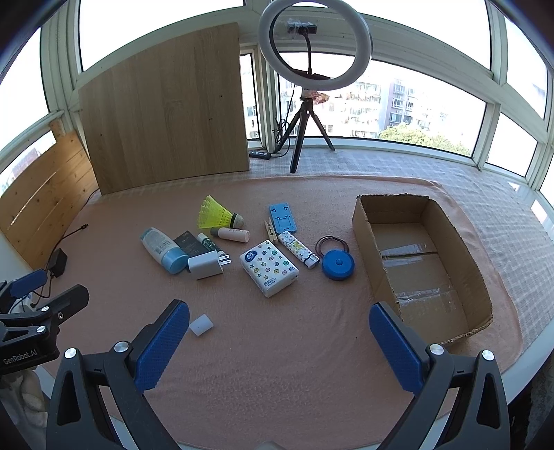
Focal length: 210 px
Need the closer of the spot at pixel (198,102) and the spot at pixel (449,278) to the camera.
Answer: spot at pixel (449,278)
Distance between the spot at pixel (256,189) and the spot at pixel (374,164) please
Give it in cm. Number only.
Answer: 35
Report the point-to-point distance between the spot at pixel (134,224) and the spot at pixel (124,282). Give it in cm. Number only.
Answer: 17
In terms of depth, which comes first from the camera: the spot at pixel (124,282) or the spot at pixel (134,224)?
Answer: spot at pixel (124,282)
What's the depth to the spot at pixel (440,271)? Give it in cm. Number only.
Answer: 29
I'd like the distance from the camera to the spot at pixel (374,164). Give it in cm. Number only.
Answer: 55
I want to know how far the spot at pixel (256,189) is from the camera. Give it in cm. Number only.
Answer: 47
